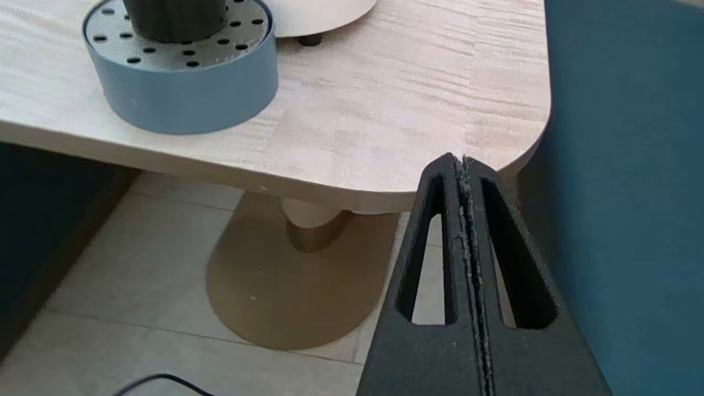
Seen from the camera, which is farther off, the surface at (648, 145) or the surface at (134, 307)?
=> surface at (134, 307)
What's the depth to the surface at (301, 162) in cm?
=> 34
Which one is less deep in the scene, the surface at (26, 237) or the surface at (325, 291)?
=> surface at (26, 237)
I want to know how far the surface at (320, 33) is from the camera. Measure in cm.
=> 43
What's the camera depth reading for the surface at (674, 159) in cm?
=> 81
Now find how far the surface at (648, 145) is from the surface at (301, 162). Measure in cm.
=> 75
